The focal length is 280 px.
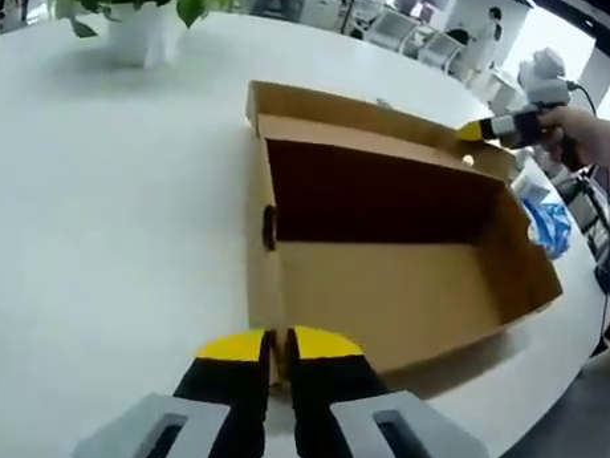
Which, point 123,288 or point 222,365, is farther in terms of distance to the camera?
point 123,288

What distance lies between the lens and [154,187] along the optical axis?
0.24 m

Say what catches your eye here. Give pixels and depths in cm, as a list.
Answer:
- open brown cardboard shoe box [377, 299]: 21.8 cm
- potted plant [145, 21]: 30.1 cm
- white table [47, 221]: 17.8 cm

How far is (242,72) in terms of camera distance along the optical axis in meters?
0.43

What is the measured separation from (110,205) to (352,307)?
0.23 metres

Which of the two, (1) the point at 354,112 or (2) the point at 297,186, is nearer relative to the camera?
(2) the point at 297,186

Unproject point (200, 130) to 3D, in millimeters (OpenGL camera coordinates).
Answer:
(-126, 118, -308)

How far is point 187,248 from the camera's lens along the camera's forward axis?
0.22 meters

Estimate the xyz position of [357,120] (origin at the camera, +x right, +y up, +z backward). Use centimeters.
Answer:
(6.8, 13.5, -32.9)

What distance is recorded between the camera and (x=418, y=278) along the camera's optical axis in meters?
0.24

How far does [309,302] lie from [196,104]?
0.30m

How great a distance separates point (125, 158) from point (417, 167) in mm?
289

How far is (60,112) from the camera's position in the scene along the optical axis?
25.8 cm

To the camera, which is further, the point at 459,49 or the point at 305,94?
the point at 459,49

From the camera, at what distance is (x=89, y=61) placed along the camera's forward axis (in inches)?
14.00

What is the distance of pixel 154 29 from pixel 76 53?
26.6cm

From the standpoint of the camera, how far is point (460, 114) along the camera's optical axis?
26.30 inches

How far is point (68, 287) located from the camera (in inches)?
6.23
